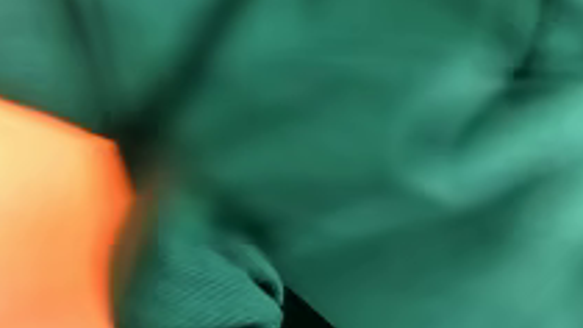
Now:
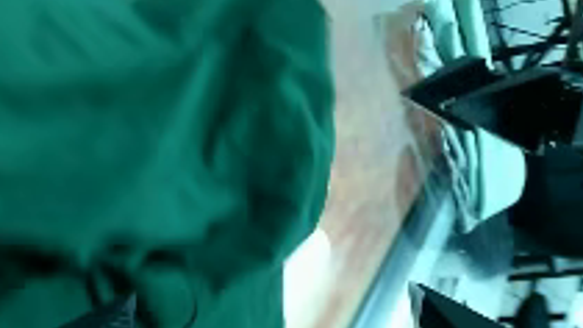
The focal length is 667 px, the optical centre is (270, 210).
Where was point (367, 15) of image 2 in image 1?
out of view
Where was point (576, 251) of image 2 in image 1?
out of view
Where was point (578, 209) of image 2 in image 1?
out of view
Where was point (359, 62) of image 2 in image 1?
out of view
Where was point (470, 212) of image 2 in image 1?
out of view
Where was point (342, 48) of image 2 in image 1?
out of view
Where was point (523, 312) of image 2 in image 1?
out of view
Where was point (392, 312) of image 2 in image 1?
out of view
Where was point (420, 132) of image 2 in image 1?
out of view
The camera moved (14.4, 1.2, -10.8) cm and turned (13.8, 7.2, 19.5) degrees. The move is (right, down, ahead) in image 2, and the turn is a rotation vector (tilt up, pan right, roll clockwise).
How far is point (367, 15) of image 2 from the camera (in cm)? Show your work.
Same point in image 1: out of view, so can't triangulate
Depth: about 77.7 cm
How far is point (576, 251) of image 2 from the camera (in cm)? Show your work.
Same point in image 1: out of view, so can't triangulate
Depth: about 166.1 cm
